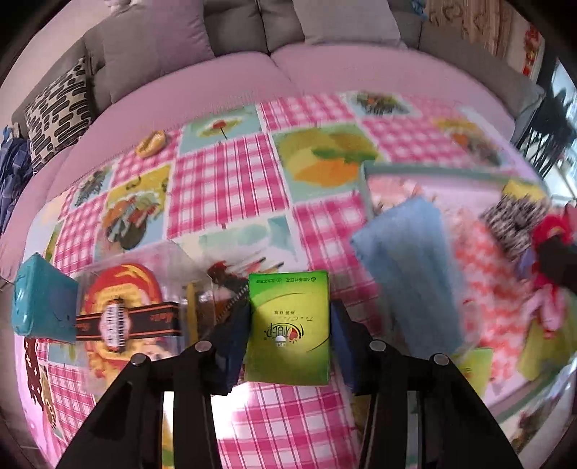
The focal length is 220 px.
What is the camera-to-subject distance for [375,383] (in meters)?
0.064

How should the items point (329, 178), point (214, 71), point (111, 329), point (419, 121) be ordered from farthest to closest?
point (214, 71), point (419, 121), point (329, 178), point (111, 329)

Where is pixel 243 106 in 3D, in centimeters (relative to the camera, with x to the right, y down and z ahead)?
(-6.8, -21.9, 28.7)

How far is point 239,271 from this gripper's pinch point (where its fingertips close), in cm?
5.9

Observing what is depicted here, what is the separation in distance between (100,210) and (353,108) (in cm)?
39.0

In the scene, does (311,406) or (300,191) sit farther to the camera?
(300,191)

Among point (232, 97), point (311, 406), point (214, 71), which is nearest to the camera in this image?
point (311, 406)

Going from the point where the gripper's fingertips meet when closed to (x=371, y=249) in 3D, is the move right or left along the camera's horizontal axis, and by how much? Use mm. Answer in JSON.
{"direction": "right", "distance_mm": 45}

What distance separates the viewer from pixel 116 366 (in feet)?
0.284

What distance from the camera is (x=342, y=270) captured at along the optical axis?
0.541ft

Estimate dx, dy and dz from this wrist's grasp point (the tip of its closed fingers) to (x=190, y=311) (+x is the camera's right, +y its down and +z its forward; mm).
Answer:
(-76, 15, 27)

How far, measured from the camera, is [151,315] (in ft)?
0.322

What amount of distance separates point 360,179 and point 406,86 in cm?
40.1

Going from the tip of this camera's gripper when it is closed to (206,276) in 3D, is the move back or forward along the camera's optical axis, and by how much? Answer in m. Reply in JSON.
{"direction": "forward", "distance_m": 0.043}

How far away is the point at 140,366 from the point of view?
0.061 m

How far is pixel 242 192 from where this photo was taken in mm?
207

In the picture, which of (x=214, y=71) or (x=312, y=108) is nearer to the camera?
(x=312, y=108)

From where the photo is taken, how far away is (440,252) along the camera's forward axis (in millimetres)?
103

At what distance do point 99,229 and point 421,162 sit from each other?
1.328ft

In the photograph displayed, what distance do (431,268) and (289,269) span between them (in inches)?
4.05

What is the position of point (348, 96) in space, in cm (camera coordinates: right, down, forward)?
(9.6, -24.0, 28.1)

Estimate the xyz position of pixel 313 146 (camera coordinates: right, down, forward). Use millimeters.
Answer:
(29, -114, 229)

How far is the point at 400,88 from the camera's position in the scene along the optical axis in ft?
1.094

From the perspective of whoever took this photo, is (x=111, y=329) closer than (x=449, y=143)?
Yes

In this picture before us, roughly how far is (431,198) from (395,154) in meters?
0.094

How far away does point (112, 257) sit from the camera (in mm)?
191

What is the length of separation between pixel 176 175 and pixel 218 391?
0.242 m
